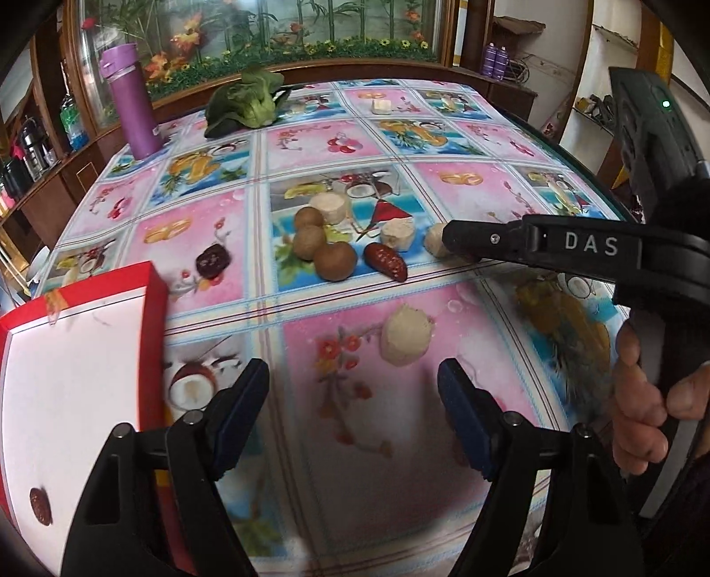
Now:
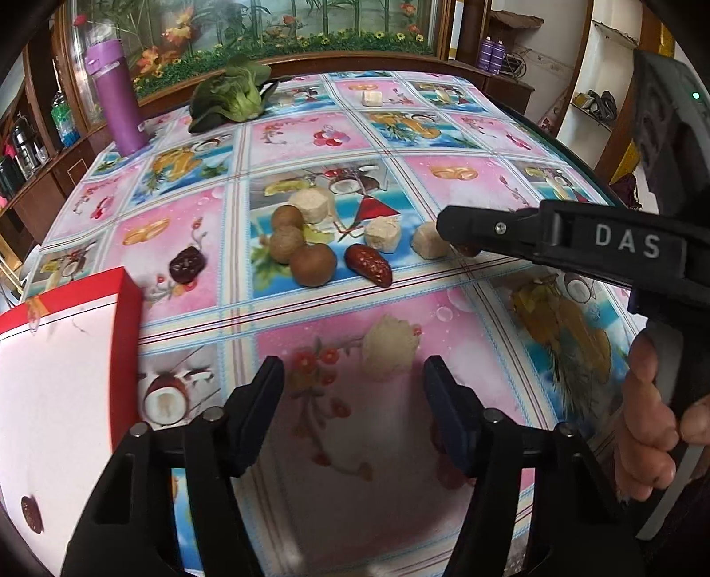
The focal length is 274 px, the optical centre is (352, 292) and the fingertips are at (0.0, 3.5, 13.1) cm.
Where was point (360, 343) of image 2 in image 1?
[380, 332]
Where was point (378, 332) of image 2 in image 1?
[396, 322]
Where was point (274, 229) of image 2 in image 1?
[296, 229]
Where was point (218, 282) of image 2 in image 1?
[244, 277]
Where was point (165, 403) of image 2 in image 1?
[192, 389]
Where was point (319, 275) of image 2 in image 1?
[341, 271]
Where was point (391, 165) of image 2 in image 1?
[402, 171]
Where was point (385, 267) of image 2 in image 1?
[401, 263]
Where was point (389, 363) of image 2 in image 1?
[406, 349]
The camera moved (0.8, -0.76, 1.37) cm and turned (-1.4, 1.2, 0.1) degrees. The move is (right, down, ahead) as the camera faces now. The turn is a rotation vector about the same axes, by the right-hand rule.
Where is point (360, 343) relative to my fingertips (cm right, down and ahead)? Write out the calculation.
Match in image 1: (380, 332)
Lens distortion: small
Corrected for the turn = (380, 332) rotated by (1.4, -1.2, -0.1) degrees = (374, 325)
Disparity in y = 325 − 343 = -18 px
Pixels from centre = 325 − 292 = 33 px
Depth = (focal length × move down − pixels from centre × move ahead) ÷ disparity = (274 × (-0.76) − 33 × 1.37) ÷ (-18) = (-208.24 − 45.21) ÷ (-18) = -253.45 ÷ (-18) = 14.1 cm
Right of the camera = (x − centre x) × depth ÷ focal length = (360 − 352) × 14.1 ÷ 274 = 0.4 cm
Down from the camera = (y − centre y) × depth ÷ focal length = (343 − 292) × 14.1 ÷ 274 = 2.6 cm
Offset = (right, down, depth) − fingertips = (0.4, 2.6, 14.1) − (0.0, 3.5, 13.1) = (0.4, -0.9, 1.0) cm
If I closed now, would that point be between the fingertips? maybe
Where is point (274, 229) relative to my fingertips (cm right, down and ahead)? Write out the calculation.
Match in image 1: (296, 229)
Lens distortion: too large to triangulate
Depth by eye ≈ 16.6 cm
Right of the camera ≈ -5.0 cm
Down from the camera ≈ -4.0 cm
Offset = (right, down, depth) − fingertips = (-5.0, -4.0, 16.6) − (0.0, 3.5, 13.1) = (-5.0, -7.5, 3.5) cm
If I closed now, would that point be between the fingertips? no
